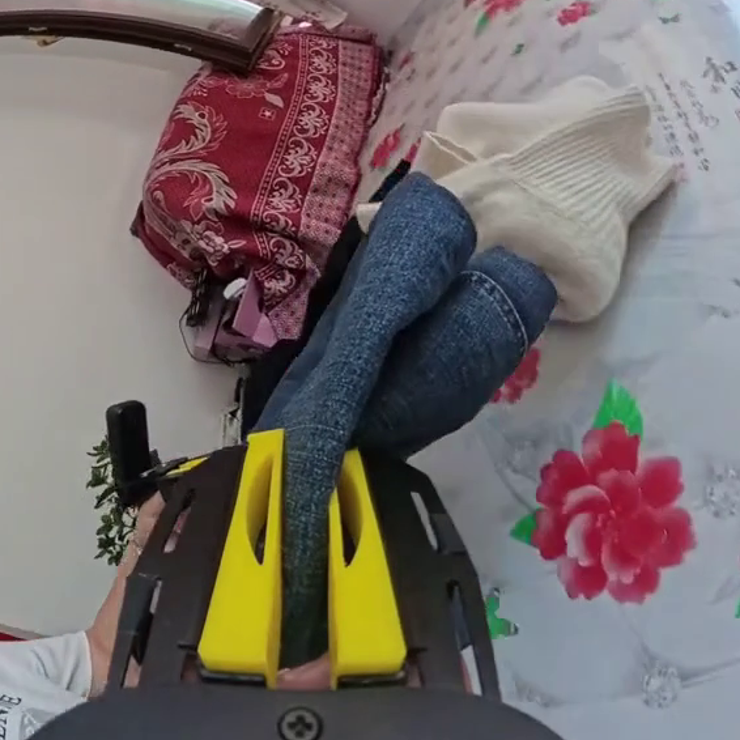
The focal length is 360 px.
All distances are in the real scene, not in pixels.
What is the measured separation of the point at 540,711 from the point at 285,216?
1.03m

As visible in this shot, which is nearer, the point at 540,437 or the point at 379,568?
the point at 379,568

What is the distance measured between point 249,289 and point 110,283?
2.122 ft

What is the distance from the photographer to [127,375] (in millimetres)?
1117

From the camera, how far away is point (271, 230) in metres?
0.90

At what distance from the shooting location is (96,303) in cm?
106.7

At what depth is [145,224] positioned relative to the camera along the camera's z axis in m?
1.07

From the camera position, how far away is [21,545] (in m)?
0.81

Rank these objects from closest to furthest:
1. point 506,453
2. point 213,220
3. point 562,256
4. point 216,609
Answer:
point 216,609 < point 562,256 < point 506,453 < point 213,220

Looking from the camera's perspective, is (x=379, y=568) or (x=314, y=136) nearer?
(x=379, y=568)

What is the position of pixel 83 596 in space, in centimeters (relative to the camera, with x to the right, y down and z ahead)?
(-108.8, 84.7, 91.9)

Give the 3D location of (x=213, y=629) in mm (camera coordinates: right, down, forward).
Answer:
(-27, 47, 51)

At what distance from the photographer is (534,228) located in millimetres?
276

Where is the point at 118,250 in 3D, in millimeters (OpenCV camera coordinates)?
(-886, -489, 1115)

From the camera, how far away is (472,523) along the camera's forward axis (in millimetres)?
349

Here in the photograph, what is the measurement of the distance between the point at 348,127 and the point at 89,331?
1087 mm

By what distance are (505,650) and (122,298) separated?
1.43 m

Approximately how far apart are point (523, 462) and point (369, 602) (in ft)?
1.02

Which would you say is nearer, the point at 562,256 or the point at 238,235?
the point at 562,256

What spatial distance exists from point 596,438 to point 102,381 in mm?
1377

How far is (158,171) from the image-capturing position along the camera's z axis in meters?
0.85

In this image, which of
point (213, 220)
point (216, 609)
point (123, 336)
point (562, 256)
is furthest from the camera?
point (123, 336)

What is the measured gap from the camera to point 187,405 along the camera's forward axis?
1.22 m
